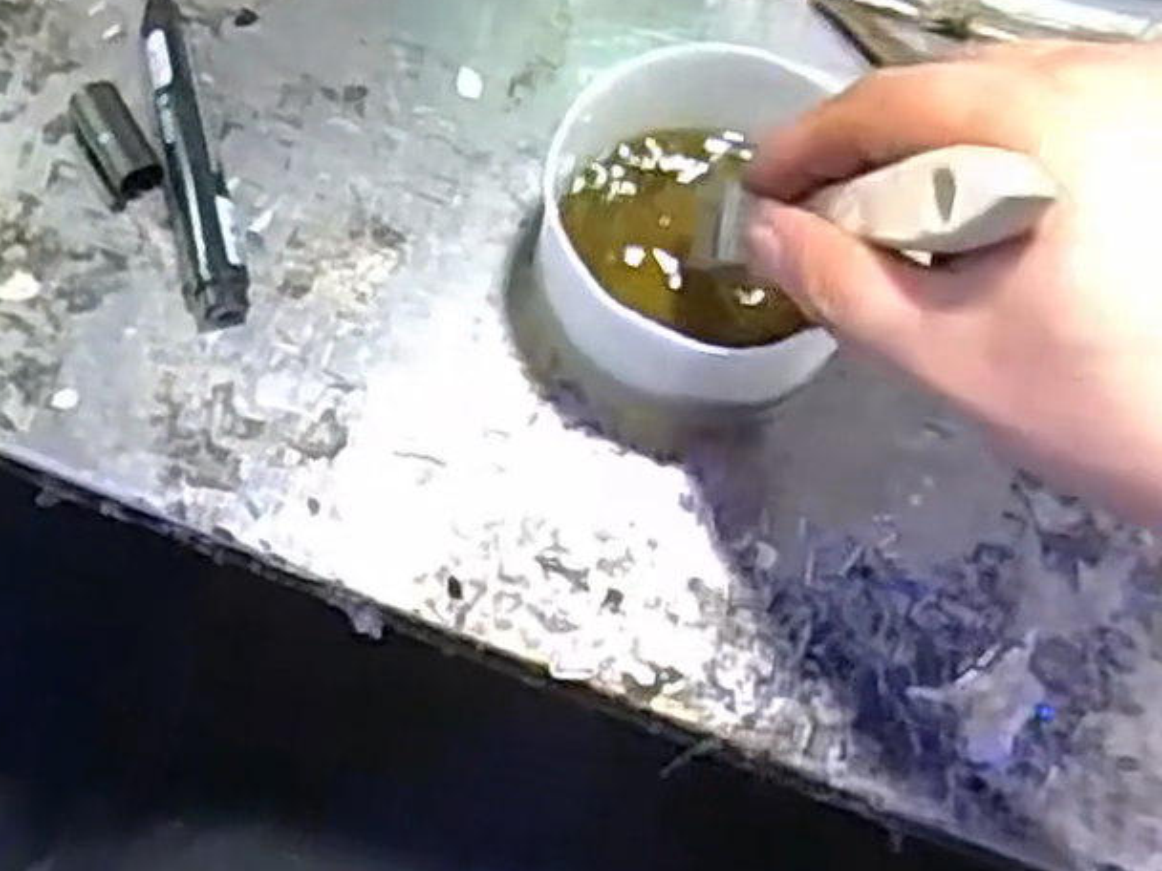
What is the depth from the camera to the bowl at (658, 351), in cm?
40.7
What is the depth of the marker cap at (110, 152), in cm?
44.8
